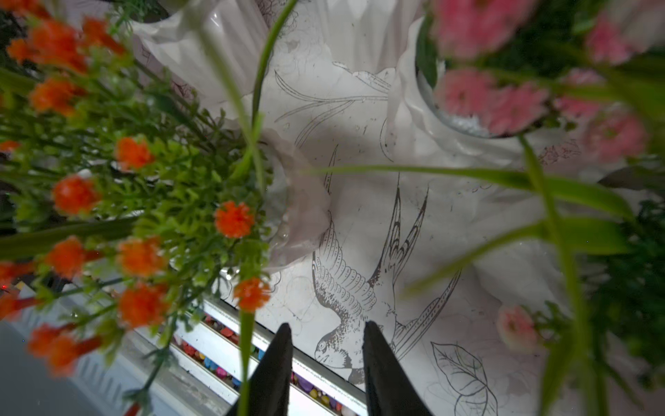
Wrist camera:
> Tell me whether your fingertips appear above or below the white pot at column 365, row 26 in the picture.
Below
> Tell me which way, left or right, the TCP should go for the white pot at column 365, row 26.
Right
